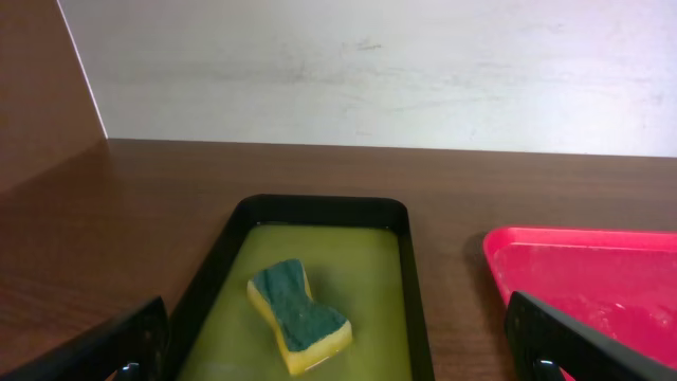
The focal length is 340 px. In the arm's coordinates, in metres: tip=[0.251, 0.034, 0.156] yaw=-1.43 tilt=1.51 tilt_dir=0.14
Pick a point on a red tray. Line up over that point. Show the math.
Red tray: pixel (600, 273)
Where the gripper would land: below the image
Error right in the image ~ 0.258 m
Error up in the image ~ 0.186 m
Image right, in the arm's axes = (cos(yaw), sin(yaw)) = (cos(-1.43), sin(-1.43)) = (0.140, -0.990)
Image up, in the arm's axes = (-sin(yaw), cos(yaw)) = (0.990, 0.140)
Move = error right * image right + error up * image up = 0.258 * (0.140, -0.990) + 0.186 * (0.990, 0.140) = (0.220, -0.229) m
Goal = tip + move = (0.251, 0.034) + (0.220, -0.229) = (0.471, -0.195) m
Distance to move = sqrt(0.220**2 + (-0.229)**2) = 0.318 m
Lined up before moving (within 0.02 m)? 0.318 >= 0.02, so no
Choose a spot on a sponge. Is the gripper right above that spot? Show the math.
Sponge: pixel (313, 329)
Where the gripper would land: below the image
Error right in the image ~ -0.019 m
Error up in the image ~ 0.102 m
Image right, in the arm's axes = (cos(yaw), sin(yaw)) = (cos(-1.43), sin(-1.43)) = (0.140, -0.990)
Image up, in the arm's axes = (-sin(yaw), cos(yaw)) = (0.990, 0.140)
Move = error right * image right + error up * image up = -0.019 * (0.140, -0.990) + 0.102 * (0.990, 0.140) = (0.098, 0.033) m
Goal = tip + move = (0.251, 0.034) + (0.098, 0.033) = (0.349, 0.067) m
Distance to move = sqrt(0.098**2 + 0.033**2) = 0.103 m
Lined up (within 0.02 m)? 0.103 >= 0.02, so no
